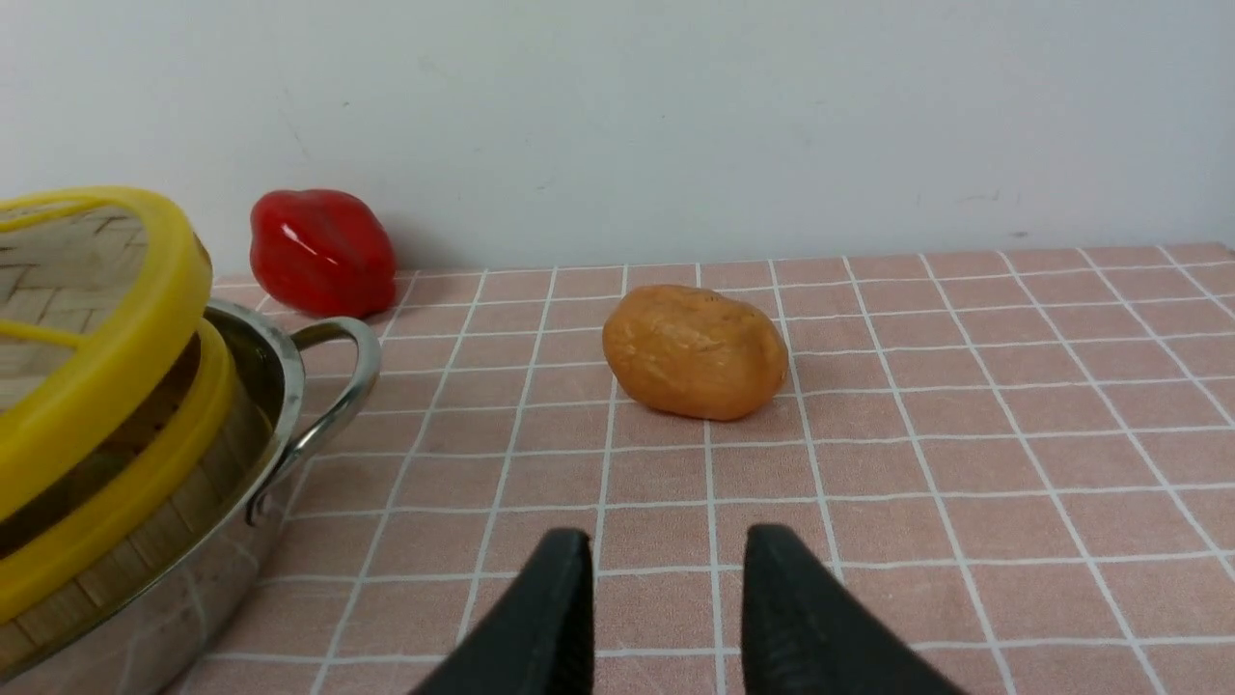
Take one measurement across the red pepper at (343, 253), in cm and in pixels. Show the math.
Actual size ≈ 8.6 cm
Opposite edges: (250, 253), (395, 253)
Apparent size = 395 - 250 = 145 px
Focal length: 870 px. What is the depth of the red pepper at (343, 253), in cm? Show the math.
Distance = focal length * actual size / apparent size = 870 * 8.6 / 145 = 51.6 cm
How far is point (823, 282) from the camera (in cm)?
54.0
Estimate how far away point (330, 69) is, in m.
0.539
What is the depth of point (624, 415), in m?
0.436
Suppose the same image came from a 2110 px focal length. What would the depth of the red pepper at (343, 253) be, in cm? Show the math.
Distance = focal length * actual size / apparent size = 2110 * 8.6 / 145 = 125.1 cm
